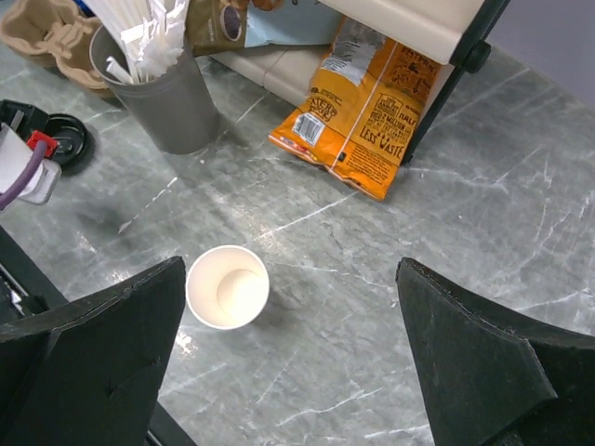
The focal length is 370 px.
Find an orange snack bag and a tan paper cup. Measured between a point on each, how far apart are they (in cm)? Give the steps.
Orange snack bag: at (356, 121), depth ≈ 47.5 cm
Tan paper cup: at (228, 278), depth ≈ 47.7 cm
Offset in the image plane ≈ 26.4 cm
Depth offset = 47.7 − 47.5 = 0.2 cm
Total distance = √(offset in the image plane² + depth offset²) = √(26.4² + 0.2²) = 26.4 cm
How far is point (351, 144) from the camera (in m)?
0.467
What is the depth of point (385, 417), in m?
0.430
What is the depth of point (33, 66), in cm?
57.9
